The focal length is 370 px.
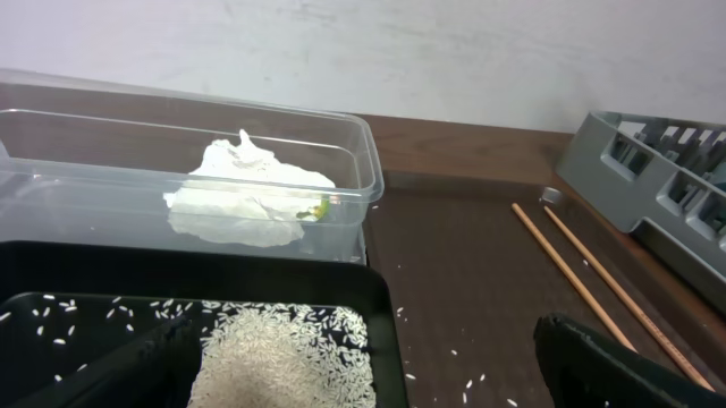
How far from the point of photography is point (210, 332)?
25.1cm

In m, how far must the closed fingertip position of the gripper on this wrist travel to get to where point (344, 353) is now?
0.178

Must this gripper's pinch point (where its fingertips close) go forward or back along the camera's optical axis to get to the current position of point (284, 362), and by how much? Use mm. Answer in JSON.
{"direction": "forward", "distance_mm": 148}

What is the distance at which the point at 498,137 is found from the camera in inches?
25.32

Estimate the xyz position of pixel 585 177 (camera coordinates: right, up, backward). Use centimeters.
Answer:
(31.3, 3.9, -52.0)

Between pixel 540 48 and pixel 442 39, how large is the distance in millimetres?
178

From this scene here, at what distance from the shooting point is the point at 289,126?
34.2 cm

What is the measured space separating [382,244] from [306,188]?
0.142 metres

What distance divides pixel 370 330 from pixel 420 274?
8.2 centimetres

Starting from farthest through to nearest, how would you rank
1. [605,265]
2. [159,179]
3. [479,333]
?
1. [605,265]
2. [479,333]
3. [159,179]

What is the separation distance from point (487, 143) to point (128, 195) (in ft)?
1.740

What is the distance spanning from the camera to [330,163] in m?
0.364

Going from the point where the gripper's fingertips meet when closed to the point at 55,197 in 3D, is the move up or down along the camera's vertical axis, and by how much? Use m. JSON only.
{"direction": "up", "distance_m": 0.038}

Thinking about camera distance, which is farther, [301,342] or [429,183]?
[429,183]

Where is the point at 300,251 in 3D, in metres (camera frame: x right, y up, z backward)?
(-0.049, -0.035, -0.275)

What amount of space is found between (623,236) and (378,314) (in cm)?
36.3

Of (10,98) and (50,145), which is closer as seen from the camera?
(10,98)

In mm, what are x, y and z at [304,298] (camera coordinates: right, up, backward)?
(-47, -72, -283)

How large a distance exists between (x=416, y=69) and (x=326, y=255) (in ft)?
1.376

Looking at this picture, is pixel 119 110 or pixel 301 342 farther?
pixel 119 110

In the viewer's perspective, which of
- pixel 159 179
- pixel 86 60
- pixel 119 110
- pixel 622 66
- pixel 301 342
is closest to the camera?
pixel 159 179

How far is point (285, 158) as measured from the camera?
357mm

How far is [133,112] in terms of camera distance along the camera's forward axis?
0.323 metres

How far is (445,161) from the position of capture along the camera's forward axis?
20.99 inches

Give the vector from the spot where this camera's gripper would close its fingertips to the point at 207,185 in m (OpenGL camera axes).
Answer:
(-0.098, 0.046, -0.134)

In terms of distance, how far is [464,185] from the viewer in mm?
473

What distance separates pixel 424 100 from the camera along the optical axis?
62.6cm
